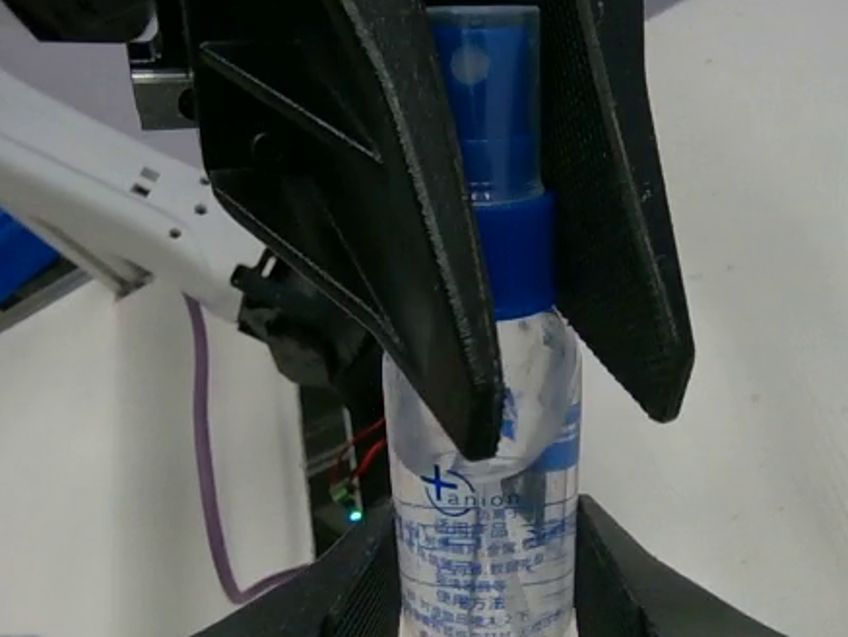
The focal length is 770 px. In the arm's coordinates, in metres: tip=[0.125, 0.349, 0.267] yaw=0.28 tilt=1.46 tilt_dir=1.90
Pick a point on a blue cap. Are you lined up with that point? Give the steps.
Blue cap: pixel (486, 45)
Spot straight below the gripper: (487, 494)
Gap right in the picture ≈ 0.034 m
Gap up in the picture ≈ 0.024 m
Picture right, in the arm's axes = (cos(yaw), sin(yaw)) = (cos(0.28), sin(0.28)) = (0.961, 0.276)
Picture up, in the arm's axes = (-sin(yaw), cos(yaw)) = (-0.276, 0.961)
Move = gap right · picture right + gap up · picture up = 0.034 · (0.961, 0.276) + 0.024 · (-0.276, 0.961) = (0.026, 0.032) m
Target = tip + move = (0.125, 0.349) + (0.026, 0.032) = (0.151, 0.381) m
Distance to move = √(0.026² + 0.032²) = 0.041 m
Lined up (within 0.02 m)? 0.041 ≥ 0.02, so no
